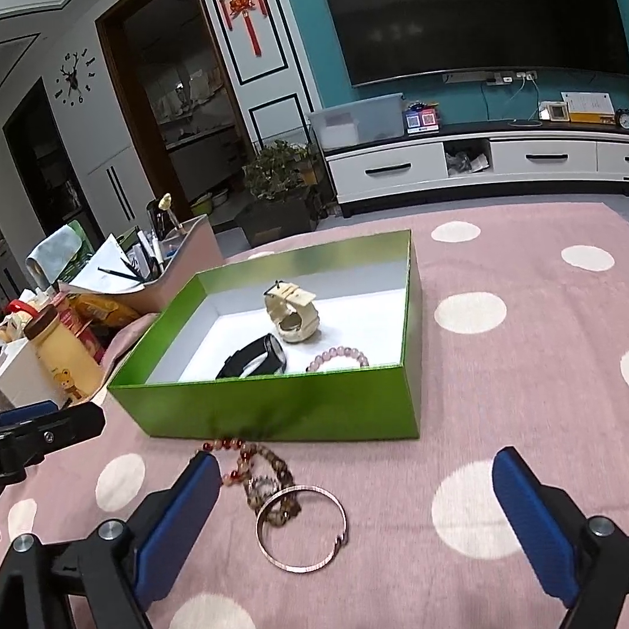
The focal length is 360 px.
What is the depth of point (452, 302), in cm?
37.0
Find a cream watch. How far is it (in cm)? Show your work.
Location: (293, 301)
Opposite edges: (279, 280), (308, 337)
Size in pixels = √((308 - 279)² + (337 - 280)²) = 64 px
Actual size ≈ 6.5 cm
Depth = focal length · actual size / size in pixels = 360 · 6.5 / 64 = 36.6 cm
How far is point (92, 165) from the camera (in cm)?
204.7
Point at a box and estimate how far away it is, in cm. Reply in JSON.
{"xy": [365, 280], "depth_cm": 40.5}
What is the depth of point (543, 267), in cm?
37.9
